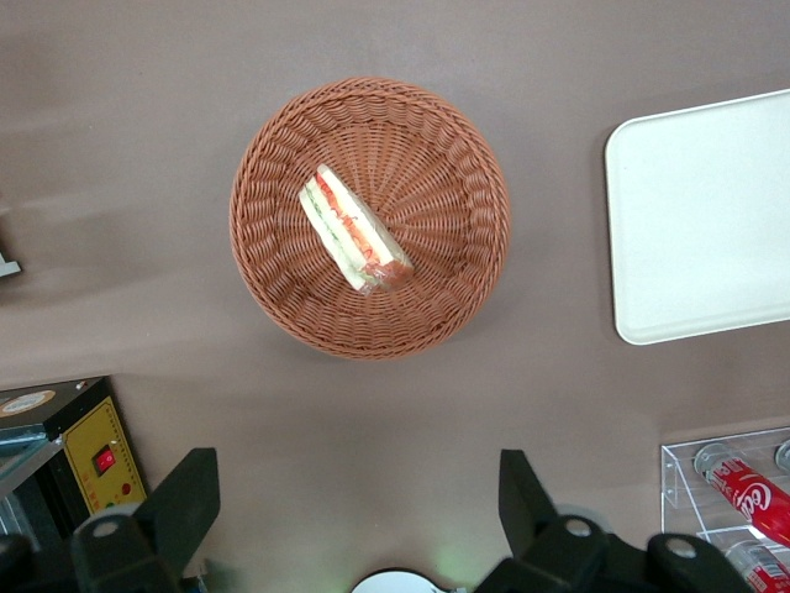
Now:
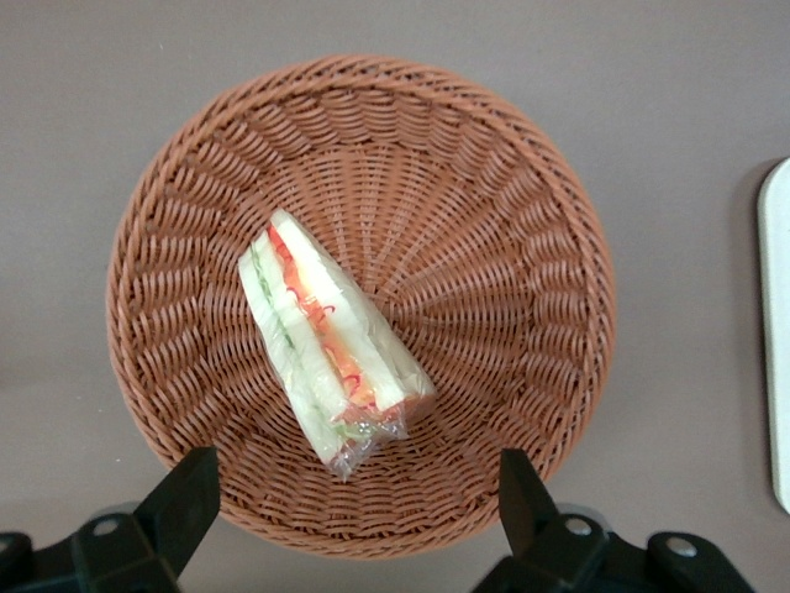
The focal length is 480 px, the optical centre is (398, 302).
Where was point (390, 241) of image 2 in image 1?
[385, 180]
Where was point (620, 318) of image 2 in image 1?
[523, 223]
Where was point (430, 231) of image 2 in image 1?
[408, 174]
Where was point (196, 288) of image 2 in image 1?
[272, 211]
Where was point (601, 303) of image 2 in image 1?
[502, 213]
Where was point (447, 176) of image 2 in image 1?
[417, 140]
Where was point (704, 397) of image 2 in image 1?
[574, 270]
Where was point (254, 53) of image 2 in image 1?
[300, 66]
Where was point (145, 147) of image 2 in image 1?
[236, 126]
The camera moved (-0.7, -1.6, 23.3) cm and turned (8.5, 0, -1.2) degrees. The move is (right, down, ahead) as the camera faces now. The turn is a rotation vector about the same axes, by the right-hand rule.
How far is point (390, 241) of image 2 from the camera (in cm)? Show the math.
Match in image 1: (385, 180)
Lens distortion: small
Without the rotation = (385, 180) rotated by (-8.5, 0, 1.2) degrees = (387, 253)
Disparity in y = 253 − 241 = 12 px
Pixels from centre = 253 − 302 = -49 px
Depth = (focal length × move down − pixels from centre × move ahead) ÷ disparity = (480 × (-1.6) − (-49) × 23.3) ÷ 12 = (-768 − (-1141.7)) ÷ 12 = 373.7 ÷ 12 = 31.1 cm
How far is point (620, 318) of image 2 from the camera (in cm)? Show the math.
Match in image 1: (523, 223)
Lens distortion: small
Without the rotation = (523, 223) rotated by (-8.5, 0, 1.2) degrees = (522, 297)
Disparity in x = 522 − 620 = -98 px
Pixels from centre = 522 − 398 = 124 px
Depth = (focal length × move right − pixels from centre × move ahead) ÷ disparity = (480 × (-0.7) − 124 × 23.3) ÷ (-98) = (-336 − 2889.2) ÷ (-98) = -3225.2 ÷ (-98) = 32.9 cm
